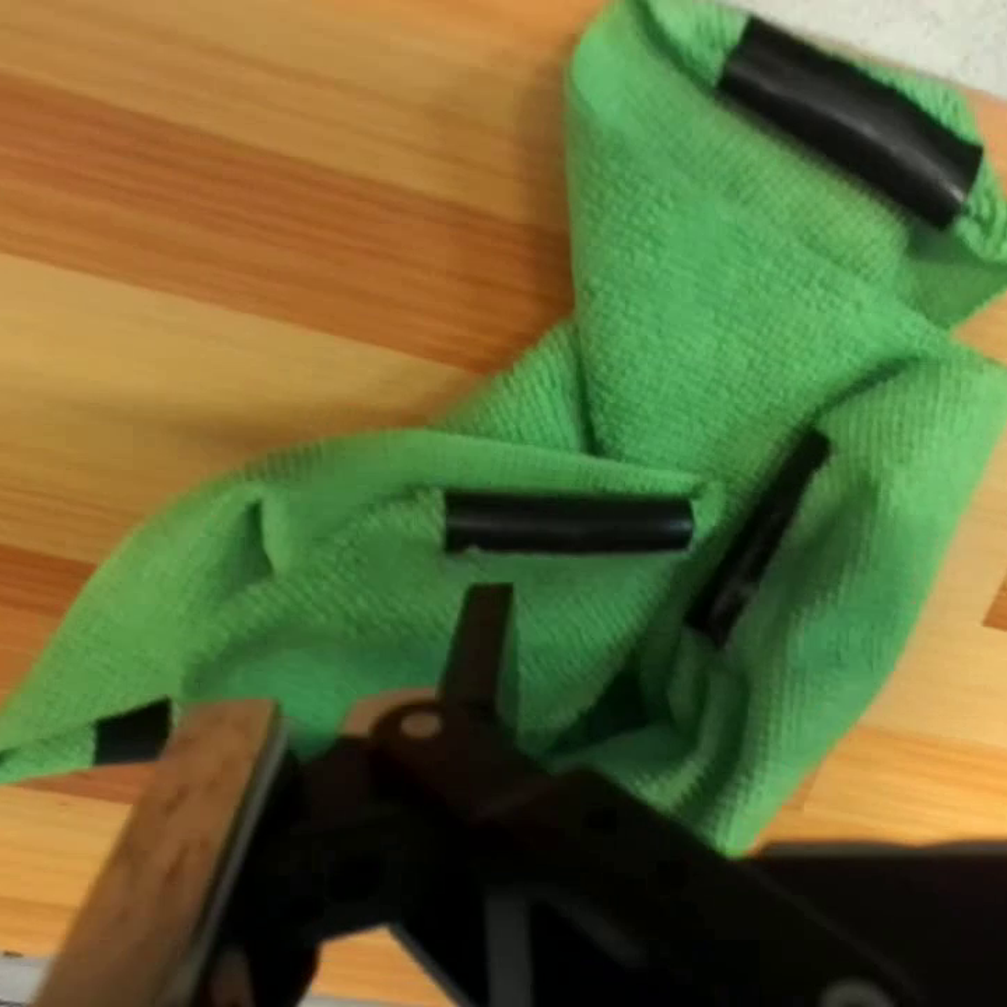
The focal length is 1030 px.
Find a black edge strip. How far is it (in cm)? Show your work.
Position in the image: (796, 86)
Edge pixels: (828, 158), (876, 81)
Apparent size = √((876 - 828)² + (158 - 81)²) = 91 px
Physical size ≈ 1.6 cm
Depth = focal length × physical size / apparent size = 1030 × 1.6 / 91 = 18.1 cm
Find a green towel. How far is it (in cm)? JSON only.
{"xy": [776, 295], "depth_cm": 19.7}
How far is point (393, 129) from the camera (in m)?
0.20
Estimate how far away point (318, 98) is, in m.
0.19
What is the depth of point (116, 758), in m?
0.21
